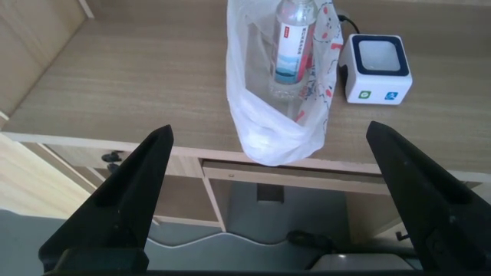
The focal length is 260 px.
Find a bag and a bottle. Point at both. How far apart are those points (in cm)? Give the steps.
Bag: pixel (280, 139), depth ≈ 29.8 cm
Bottle: pixel (287, 34), depth ≈ 32.7 cm
Difference in the image plane ≈ 13.6 cm
Depth difference = 32.7 − 29.8 = 2.9 cm
Distance = √(difference in the image plane² + depth difference²) = √(13.6² + 2.9²) = 13.9 cm
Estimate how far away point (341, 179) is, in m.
0.455
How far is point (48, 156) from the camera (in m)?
0.513
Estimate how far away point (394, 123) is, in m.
0.410
